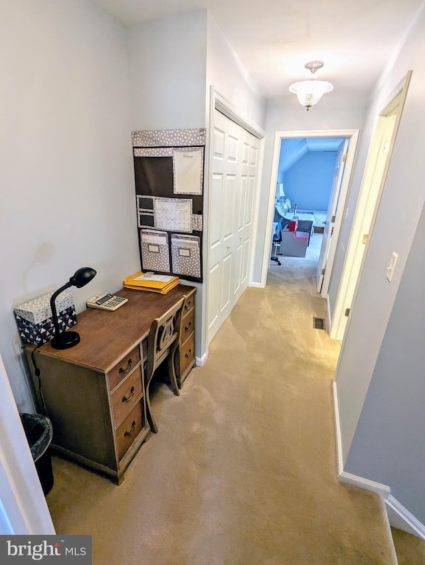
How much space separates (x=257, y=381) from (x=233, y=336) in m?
0.65

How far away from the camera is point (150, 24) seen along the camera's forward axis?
1.57 m

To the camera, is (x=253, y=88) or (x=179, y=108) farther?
(x=253, y=88)

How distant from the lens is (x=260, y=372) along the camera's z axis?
219 cm

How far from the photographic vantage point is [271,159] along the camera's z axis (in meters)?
3.29

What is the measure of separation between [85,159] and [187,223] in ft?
2.37

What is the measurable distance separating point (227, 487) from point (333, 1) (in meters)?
2.59

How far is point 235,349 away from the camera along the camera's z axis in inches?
97.4

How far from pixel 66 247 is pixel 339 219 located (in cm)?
303

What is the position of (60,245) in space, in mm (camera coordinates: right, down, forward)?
(-819, -199, 1415)

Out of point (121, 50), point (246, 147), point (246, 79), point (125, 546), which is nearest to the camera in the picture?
point (125, 546)

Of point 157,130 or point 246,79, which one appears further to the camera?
point 246,79

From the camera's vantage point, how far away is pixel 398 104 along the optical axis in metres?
1.71

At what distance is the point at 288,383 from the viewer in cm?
208

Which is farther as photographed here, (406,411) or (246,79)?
(246,79)

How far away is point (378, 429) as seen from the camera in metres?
1.26

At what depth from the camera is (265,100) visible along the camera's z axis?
303 centimetres

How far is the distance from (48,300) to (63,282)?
0.17 m

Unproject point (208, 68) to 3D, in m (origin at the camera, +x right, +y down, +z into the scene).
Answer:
(-0.03, -1.28, 1.57)

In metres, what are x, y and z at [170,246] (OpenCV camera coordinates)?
(-0.31, -0.27, 1.98)

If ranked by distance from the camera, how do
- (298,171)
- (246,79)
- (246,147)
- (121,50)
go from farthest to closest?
(298,171) → (246,147) → (246,79) → (121,50)

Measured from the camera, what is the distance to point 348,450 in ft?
4.54

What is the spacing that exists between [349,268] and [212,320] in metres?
1.36
